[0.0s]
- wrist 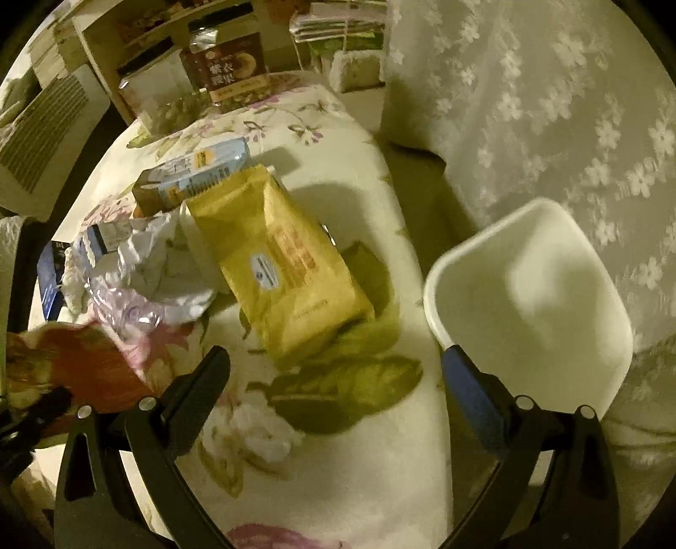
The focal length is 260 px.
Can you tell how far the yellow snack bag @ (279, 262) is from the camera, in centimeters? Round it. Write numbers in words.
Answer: seventeen centimetres
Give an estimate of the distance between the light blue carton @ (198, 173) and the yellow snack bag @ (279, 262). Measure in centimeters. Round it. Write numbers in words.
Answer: twelve centimetres
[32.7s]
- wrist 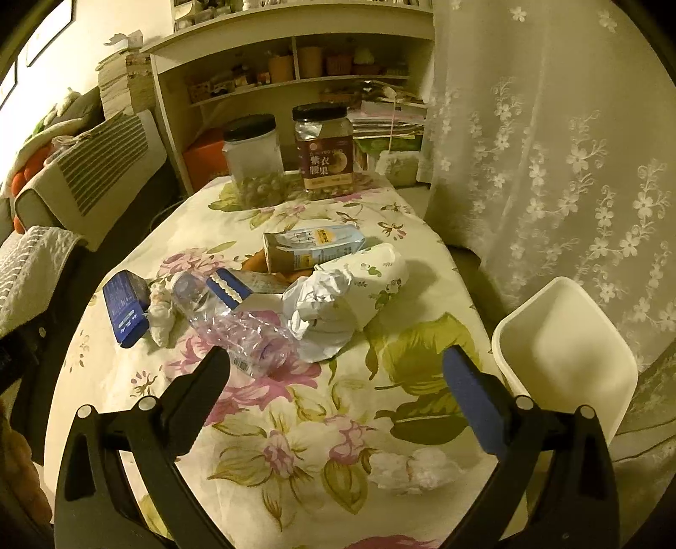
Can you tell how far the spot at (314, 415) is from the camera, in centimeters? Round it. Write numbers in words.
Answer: twenty-one centimetres
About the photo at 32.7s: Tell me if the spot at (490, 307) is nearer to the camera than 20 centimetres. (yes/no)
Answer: no
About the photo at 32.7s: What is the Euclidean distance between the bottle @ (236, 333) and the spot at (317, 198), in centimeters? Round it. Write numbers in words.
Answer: thirty-one centimetres
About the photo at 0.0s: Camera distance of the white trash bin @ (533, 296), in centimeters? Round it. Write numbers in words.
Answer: twenty-eight centimetres
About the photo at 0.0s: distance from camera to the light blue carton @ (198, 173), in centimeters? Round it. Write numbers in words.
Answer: twenty centimetres
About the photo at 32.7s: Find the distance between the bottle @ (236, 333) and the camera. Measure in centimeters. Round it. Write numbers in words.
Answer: twenty-three centimetres
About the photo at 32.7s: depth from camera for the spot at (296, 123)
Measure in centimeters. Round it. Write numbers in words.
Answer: thirty-eight centimetres
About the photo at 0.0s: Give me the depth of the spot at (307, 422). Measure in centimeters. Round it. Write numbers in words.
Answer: fifteen centimetres
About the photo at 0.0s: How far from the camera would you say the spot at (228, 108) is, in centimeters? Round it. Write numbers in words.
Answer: thirty-one centimetres
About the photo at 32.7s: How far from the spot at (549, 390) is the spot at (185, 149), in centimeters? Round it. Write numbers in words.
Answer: one hundred twenty-eight centimetres
